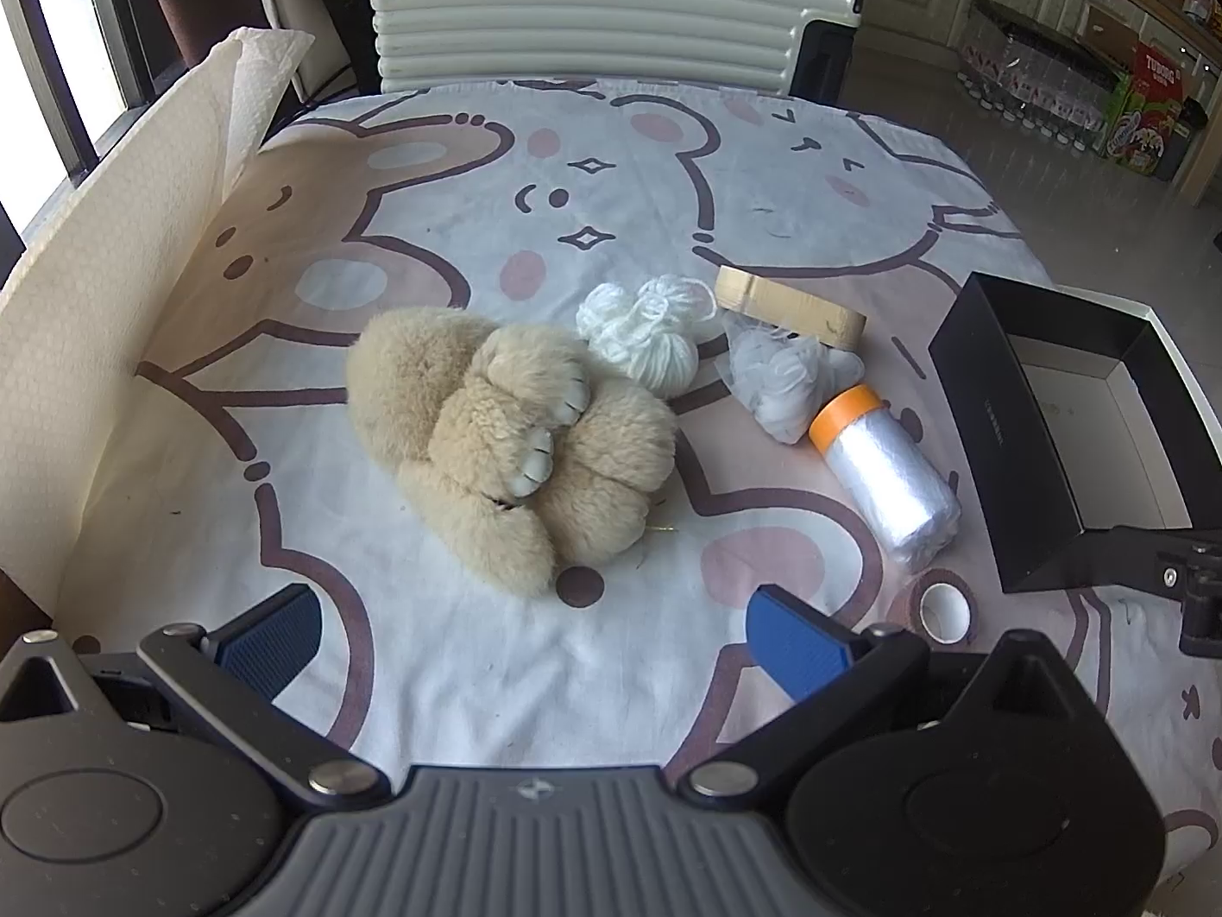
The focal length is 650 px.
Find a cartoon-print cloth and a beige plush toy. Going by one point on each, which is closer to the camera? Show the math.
Cartoon-print cloth: at (499, 201), depth ≈ 44.8 cm
Beige plush toy: at (527, 455), depth ≈ 25.3 cm
Comparison: 25.3 < 44.8
Closer: beige plush toy
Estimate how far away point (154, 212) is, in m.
0.32
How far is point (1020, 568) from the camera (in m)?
0.26
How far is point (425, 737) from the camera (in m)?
0.24
